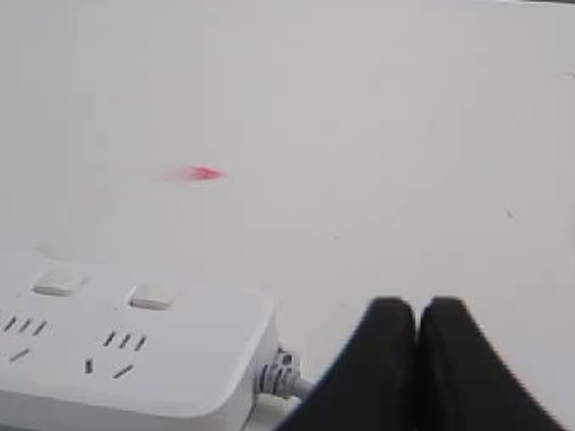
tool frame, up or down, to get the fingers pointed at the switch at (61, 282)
down
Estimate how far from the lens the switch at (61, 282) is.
roughly 351 mm
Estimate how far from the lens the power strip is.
roughly 322 mm
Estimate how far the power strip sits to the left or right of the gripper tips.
left: 145 mm
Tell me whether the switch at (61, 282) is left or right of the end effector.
left
